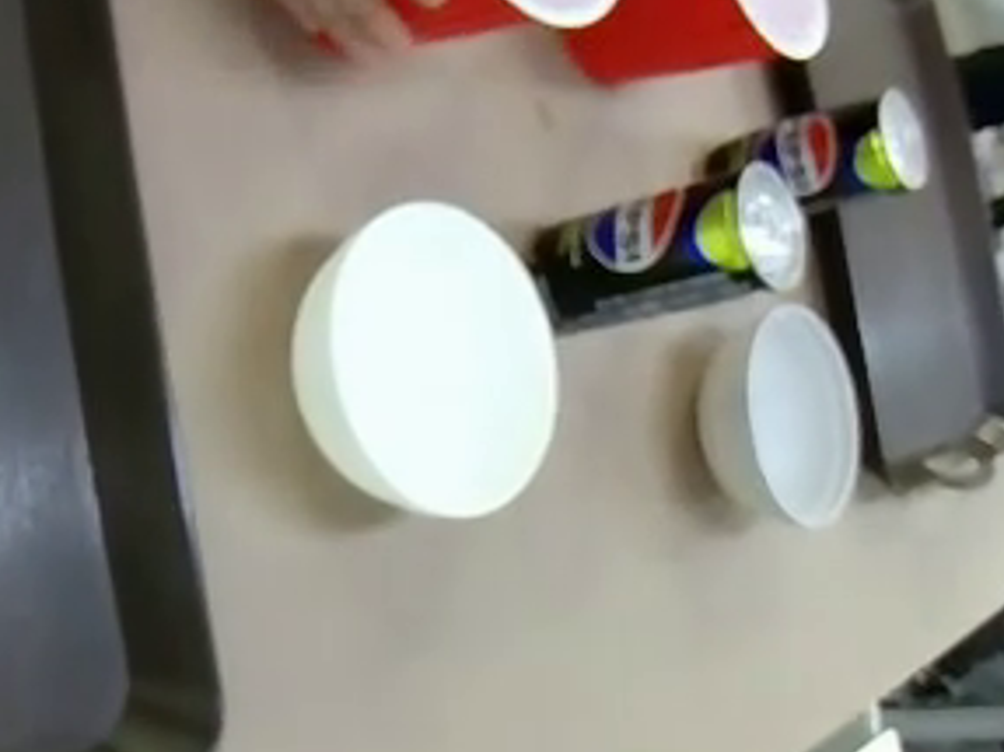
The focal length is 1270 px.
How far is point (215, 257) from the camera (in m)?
0.446
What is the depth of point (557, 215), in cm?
57.9
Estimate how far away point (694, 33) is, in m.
0.548
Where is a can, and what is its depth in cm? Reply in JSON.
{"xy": [697, 246], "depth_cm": 48.8}
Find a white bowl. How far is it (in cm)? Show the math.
Pixel: (418, 344)
Endpoints: (426, 204), (426, 512)
Size in pixels = 512 − 204 = 308 px
Physical size ≈ 11.2 cm
Distance = focal length × physical size ÷ size in pixels = 1270 × 11.2 ÷ 308 = 46.2 cm
